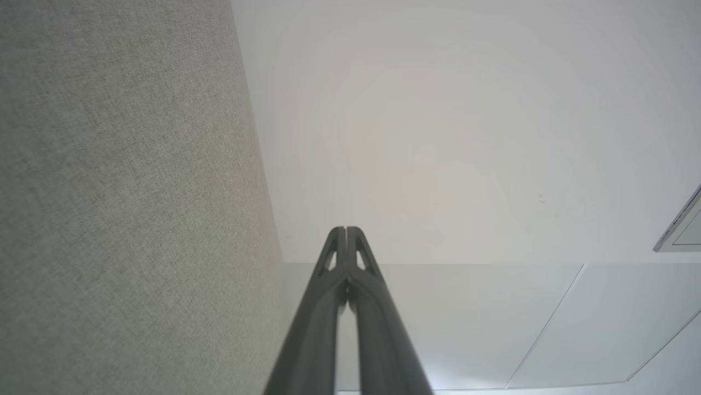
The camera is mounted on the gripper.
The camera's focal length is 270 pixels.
Find the depth of the spot at pixel (79, 45). I need it in m. Just the number. 0.126
How much is the distance from the spot at pixel (177, 339) to the spot at pixel (79, 45)? I need it in m. Just the number. 0.193
In terms of distance from the camera, by what margin does the spot at pixel (247, 210) exceed the spot at pixel (111, 359)? I need it in m. Just the number. 0.193
Tell me the distance from the viewpoint to the spot at pixel (204, 232). I need it in m. Just the number. 0.233
From this vantage point, how far off is the spot at pixel (205, 143)? I need it in m. Just the number. 0.240
